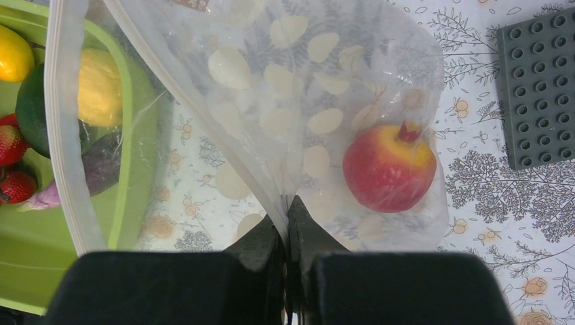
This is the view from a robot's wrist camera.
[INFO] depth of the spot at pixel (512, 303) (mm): 292
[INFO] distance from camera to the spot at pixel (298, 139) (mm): 294
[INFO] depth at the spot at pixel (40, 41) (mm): 313
